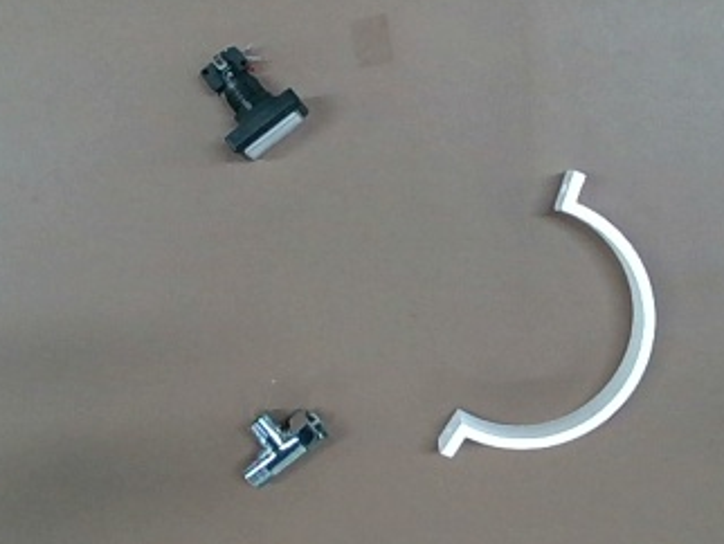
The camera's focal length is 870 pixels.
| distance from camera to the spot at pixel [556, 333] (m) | 0.557 |
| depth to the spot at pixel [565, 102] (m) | 0.542 |
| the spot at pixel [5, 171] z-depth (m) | 0.550 |
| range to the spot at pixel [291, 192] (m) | 0.550 |
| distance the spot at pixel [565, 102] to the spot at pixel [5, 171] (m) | 0.356 |
